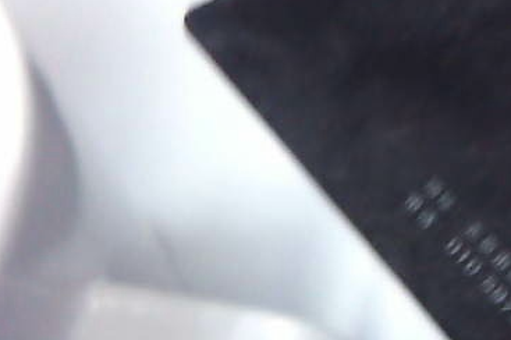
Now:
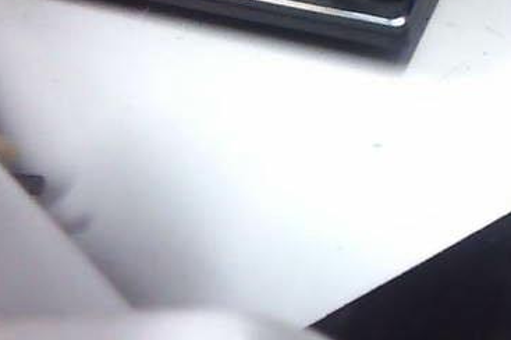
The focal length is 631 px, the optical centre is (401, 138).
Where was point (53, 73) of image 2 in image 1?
out of view
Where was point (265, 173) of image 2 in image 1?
out of view
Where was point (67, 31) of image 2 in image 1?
out of view
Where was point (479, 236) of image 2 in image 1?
out of view
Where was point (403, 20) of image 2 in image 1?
out of view
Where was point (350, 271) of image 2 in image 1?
out of view
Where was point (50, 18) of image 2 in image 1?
out of view
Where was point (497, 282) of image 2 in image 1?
out of view
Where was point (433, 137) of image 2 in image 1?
out of view
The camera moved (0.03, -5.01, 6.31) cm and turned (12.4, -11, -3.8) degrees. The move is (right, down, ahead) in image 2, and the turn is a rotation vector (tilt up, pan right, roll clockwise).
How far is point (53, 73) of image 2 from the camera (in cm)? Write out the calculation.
In image 1: out of view, so can't triangulate
Estimated depth: about 22.4 cm
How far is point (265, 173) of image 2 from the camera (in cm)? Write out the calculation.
In image 1: out of view, so can't triangulate
Estimated depth: about 19.4 cm
